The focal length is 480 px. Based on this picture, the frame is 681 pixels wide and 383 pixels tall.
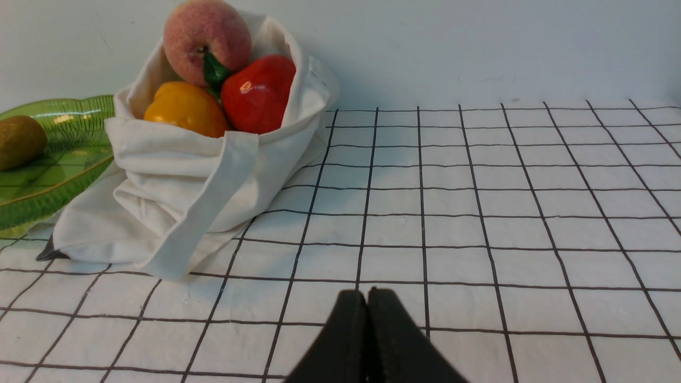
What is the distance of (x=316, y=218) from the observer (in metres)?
0.41

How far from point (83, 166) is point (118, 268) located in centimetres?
19.1

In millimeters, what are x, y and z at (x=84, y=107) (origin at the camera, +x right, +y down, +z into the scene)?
(-303, -106, 551)

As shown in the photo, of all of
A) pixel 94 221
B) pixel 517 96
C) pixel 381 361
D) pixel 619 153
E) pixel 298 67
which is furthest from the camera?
pixel 517 96

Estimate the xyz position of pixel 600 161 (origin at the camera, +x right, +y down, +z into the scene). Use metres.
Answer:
(0.237, -0.037, 0.461)

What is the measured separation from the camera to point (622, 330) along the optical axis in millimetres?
304

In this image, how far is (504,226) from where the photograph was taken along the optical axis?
0.39 metres

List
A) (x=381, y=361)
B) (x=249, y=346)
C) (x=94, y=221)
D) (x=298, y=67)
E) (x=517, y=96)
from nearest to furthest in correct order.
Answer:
(x=381, y=361) < (x=249, y=346) < (x=94, y=221) < (x=298, y=67) < (x=517, y=96)

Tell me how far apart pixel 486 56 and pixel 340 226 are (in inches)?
11.00

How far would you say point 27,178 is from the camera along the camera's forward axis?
495mm

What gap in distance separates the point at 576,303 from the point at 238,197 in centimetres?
25.5

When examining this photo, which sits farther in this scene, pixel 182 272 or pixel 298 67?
pixel 298 67

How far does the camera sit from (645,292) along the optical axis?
328 mm

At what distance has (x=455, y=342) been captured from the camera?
303mm

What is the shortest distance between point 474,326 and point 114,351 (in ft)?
0.76

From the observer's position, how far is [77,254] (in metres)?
0.36

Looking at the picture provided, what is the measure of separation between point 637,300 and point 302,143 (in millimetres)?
275

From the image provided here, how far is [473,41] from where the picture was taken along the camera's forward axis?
1.744 feet

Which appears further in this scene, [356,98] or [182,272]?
[356,98]

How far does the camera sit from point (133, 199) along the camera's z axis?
15.91 inches

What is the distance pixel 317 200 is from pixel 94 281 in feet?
0.62

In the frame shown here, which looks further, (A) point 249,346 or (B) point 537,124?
(B) point 537,124

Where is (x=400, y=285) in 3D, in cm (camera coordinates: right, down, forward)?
(3.5, 6.1, 34.5)
